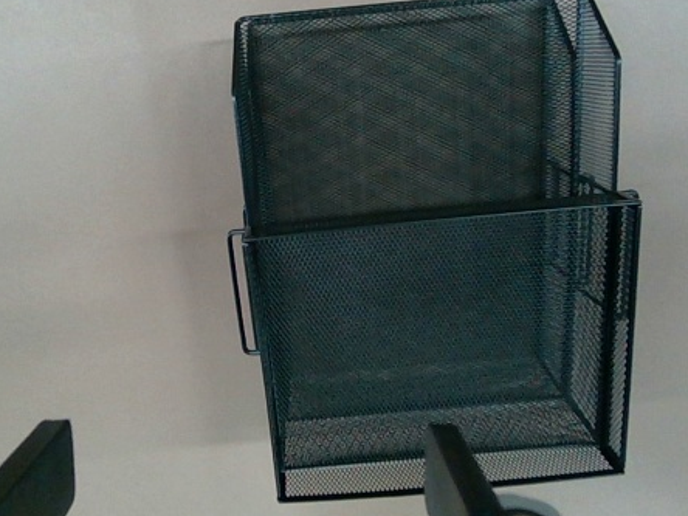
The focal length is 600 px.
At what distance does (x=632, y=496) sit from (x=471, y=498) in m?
0.618

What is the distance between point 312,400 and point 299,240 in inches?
8.56

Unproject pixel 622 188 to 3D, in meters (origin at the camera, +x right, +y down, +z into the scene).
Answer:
(0.240, -0.061, 0.536)

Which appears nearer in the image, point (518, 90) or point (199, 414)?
point (518, 90)

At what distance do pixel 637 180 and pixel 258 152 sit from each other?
0.328 m

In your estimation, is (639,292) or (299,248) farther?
(639,292)

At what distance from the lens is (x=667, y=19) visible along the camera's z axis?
0.492 meters

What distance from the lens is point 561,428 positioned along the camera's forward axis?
48.3 cm

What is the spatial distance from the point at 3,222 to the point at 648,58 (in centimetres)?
56.5

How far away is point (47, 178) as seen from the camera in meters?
0.494

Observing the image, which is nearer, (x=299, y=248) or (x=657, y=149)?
(x=299, y=248)

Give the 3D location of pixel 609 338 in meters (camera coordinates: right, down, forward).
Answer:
(0.182, 0.055, 0.432)

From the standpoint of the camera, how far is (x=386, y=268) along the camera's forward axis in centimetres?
53.9

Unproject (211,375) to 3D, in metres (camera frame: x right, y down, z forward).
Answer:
(-0.126, 0.111, 0.566)

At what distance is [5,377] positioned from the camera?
1.810 feet

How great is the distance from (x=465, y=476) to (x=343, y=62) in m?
0.408

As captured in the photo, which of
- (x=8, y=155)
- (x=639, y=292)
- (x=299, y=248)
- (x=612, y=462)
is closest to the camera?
(x=299, y=248)

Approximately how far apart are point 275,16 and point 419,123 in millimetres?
146

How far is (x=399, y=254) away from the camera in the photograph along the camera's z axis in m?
0.535

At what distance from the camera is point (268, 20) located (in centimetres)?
46.0

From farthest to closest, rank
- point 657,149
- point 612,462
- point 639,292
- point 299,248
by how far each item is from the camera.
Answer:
point 639,292, point 657,149, point 612,462, point 299,248

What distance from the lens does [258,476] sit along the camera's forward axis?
60.7 centimetres

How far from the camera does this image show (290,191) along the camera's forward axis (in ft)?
1.682
